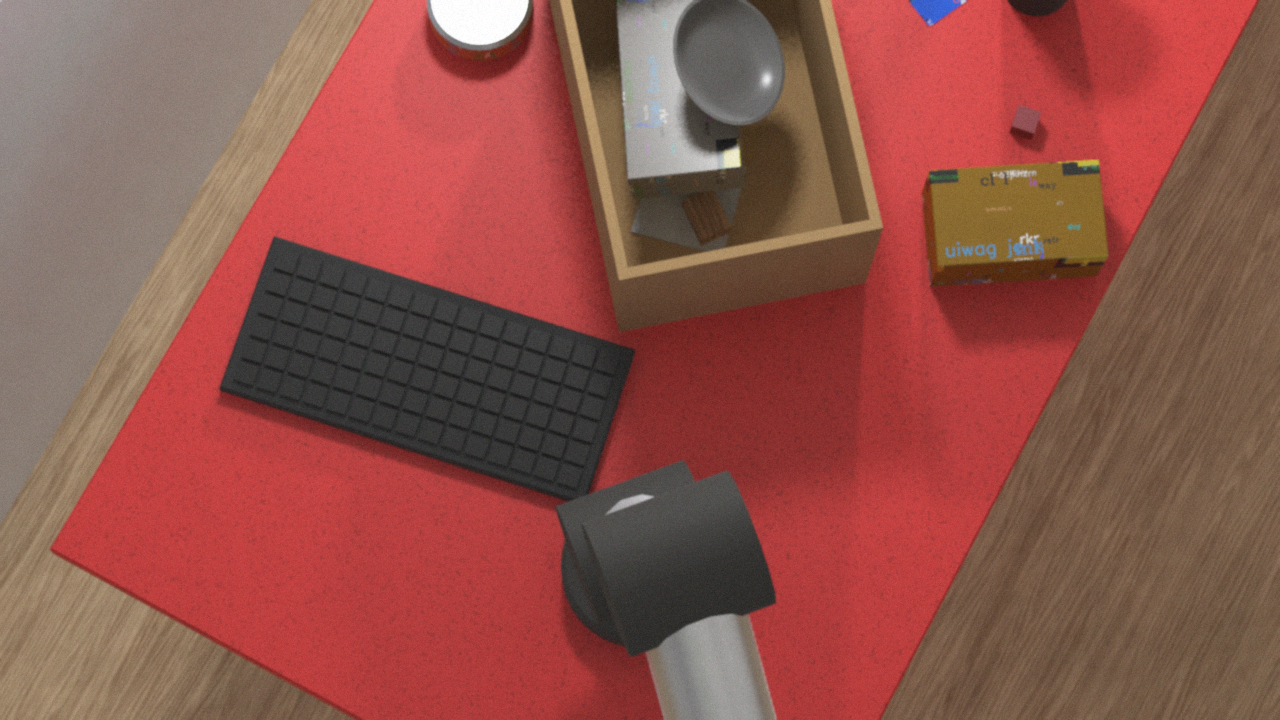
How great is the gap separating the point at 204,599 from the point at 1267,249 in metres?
1.246

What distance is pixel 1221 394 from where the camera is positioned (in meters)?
3.196

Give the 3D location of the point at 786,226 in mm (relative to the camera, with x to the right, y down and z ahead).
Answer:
(117, -106, 2565)

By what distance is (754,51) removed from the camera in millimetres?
2510

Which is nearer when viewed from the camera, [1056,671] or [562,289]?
[562,289]

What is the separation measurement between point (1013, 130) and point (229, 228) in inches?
37.94

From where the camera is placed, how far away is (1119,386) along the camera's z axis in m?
3.198

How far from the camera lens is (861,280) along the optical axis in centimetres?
254.6

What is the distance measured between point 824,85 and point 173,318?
3.098ft

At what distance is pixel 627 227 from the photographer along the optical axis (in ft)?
8.413

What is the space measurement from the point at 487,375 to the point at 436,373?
4.0 centimetres

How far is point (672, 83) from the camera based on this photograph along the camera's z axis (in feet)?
8.227

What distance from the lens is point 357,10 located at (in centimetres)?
327.8

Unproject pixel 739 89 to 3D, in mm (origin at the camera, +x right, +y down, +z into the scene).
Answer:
(77, -210, 2498)

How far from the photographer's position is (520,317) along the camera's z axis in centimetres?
253.6
